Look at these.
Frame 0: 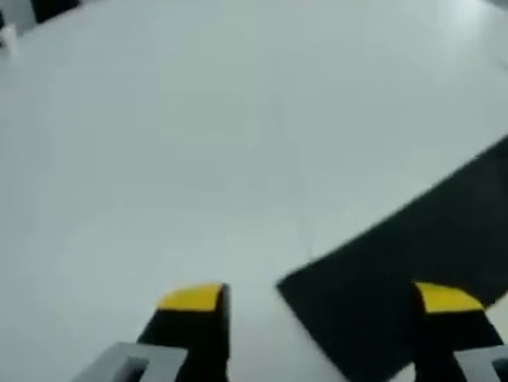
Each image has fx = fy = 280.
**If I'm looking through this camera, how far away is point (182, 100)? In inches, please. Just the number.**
10.5

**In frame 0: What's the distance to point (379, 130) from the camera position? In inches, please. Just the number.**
8.8

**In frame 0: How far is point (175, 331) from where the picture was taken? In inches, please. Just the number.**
3.2

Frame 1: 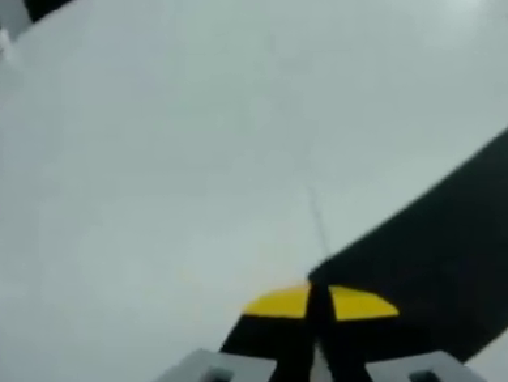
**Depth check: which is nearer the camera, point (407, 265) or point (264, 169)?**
point (407, 265)

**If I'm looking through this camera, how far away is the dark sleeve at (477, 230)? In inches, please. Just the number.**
4.6

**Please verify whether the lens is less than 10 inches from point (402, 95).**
Yes

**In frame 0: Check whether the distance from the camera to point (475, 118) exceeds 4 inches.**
Yes

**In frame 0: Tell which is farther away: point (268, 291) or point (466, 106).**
point (466, 106)

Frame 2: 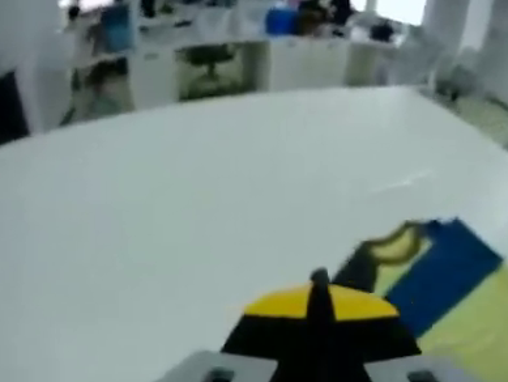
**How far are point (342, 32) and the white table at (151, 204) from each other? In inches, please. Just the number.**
101.3

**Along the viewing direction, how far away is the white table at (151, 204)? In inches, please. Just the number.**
21.1

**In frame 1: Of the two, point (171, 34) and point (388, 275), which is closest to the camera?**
point (388, 275)

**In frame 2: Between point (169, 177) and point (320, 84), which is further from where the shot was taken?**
point (320, 84)

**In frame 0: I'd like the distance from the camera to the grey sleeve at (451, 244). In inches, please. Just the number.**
6.2

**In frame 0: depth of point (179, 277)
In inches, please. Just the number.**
6.6

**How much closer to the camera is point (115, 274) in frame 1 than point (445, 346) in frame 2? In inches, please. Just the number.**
5.4

